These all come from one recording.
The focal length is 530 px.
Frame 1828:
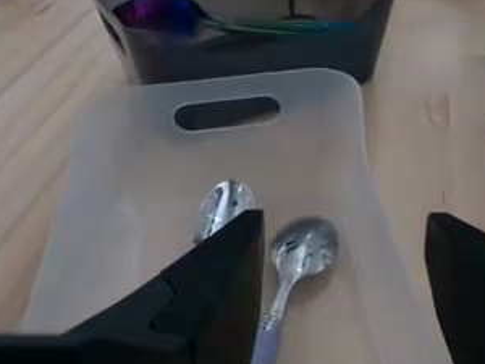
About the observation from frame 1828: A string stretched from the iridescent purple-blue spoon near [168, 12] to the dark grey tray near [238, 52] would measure 9 cm.
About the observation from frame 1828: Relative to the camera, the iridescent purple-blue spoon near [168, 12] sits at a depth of 39 cm.
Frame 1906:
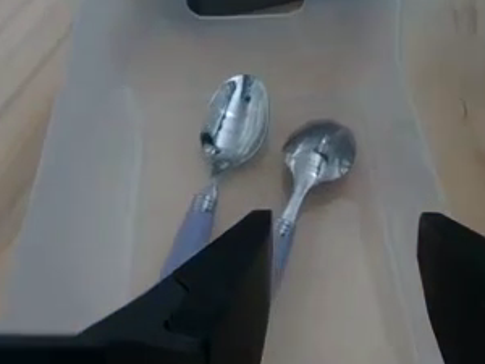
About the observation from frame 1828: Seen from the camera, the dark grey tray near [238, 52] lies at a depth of 33 cm.
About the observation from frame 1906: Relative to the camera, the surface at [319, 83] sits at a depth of 29 cm.
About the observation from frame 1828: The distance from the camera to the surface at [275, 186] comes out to 32 cm.
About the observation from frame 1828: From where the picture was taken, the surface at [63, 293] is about 28 cm away.
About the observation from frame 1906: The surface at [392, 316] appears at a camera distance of 21 cm.
